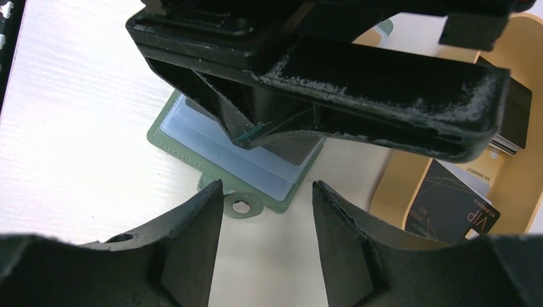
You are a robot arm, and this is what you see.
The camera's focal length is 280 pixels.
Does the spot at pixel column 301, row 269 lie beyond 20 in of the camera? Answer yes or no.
no

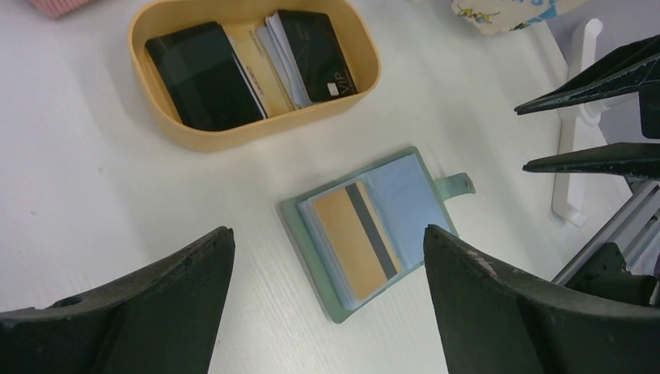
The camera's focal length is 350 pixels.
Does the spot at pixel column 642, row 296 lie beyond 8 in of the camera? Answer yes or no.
yes

